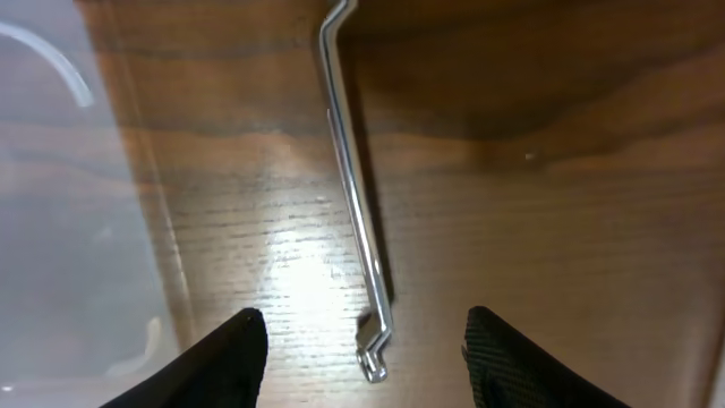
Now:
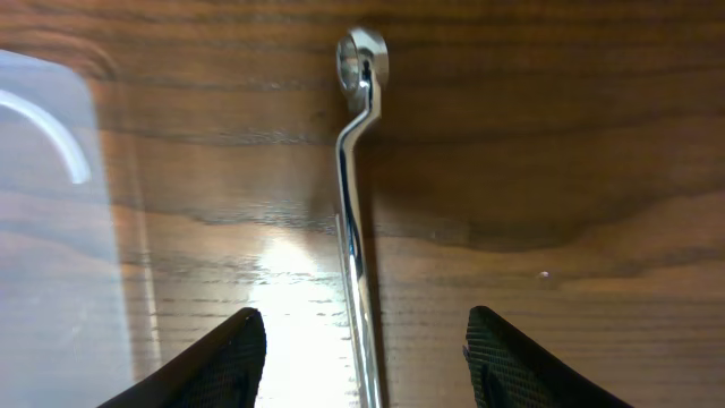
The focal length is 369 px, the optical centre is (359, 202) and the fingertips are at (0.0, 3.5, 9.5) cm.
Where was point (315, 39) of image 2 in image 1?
out of view
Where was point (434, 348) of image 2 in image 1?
[430, 237]
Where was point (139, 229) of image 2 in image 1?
[147, 148]
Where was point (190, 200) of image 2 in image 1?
[190, 115]
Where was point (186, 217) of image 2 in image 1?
[188, 132]
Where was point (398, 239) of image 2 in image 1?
[387, 136]
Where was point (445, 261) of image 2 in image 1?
[433, 152]
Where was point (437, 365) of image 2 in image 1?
[434, 253]
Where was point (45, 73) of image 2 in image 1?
out of view
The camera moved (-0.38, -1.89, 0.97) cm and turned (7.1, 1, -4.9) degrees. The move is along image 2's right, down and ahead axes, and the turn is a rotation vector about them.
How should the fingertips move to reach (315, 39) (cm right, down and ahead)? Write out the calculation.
In image 1: out of view, so can't triangulate
Depth ~ 10.8 cm
Right of the camera = (x - centre x) * depth / focal length = (315 - 359) * 10.8 / 369 = -1.3 cm
Down from the camera = (y - centre y) * depth / focal length = (39 - 202) * 10.8 / 369 = -4.8 cm
Offset = (right, down, depth) - fingertips = (-1.3, -4.8, 10.8) - (0.0, 3.5, 9.5) = (-1.3, -8.3, 1.3) cm
Would the fingertips close on that exact spot? no
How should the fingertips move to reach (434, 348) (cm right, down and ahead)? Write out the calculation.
In image 1: (430, 237)
Lens distortion: small
With the camera's turn undone = (430, 237) rotated by (-7.1, -1, 4.9) degrees = (419, 290)
Disparity in y = 290 - 348 = -58 px
Pixels from centre = 290 - 202 = 88 px
Depth = (focal length * move down - pixels from centre * move ahead) / disparity = (369 * (-1.89) - 88 * 0.97) / (-58) = (-697.41 - 85.36) / (-58) = -782.77 / (-58) = 13.5 cm
Right of the camera = (x - centre x) * depth / focal length = (434 - 359) * 13.5 / 369 = 2.7 cm
Down from the camera = (y - centre y) * depth / focal length = (348 - 202) * 13.5 / 369 = 5.3 cm
Offset = (right, down, depth) - fingertips = (2.7, 5.3, 13.5) - (0.0, 3.5, 9.5) = (2.7, 1.8, 4.0) cm
Would the fingertips close on that exact spot? no
